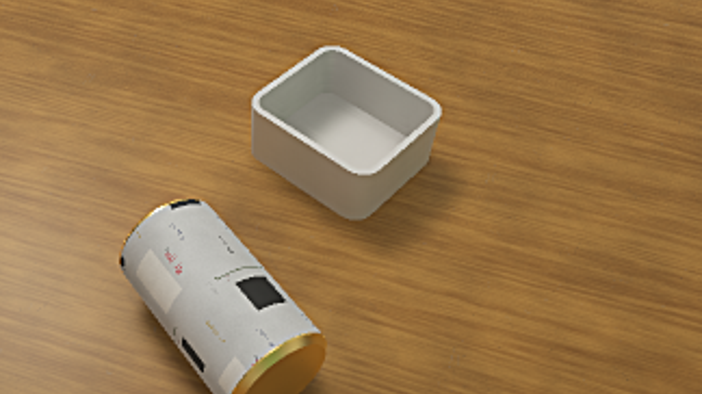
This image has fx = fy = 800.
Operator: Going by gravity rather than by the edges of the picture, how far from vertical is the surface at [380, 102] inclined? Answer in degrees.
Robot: 0
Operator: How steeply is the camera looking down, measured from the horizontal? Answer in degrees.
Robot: 47
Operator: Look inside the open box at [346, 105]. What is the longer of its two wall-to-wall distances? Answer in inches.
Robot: 4
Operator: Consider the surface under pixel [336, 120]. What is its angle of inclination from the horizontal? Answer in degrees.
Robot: 0
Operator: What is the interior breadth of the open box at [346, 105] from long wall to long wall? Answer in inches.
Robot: 3
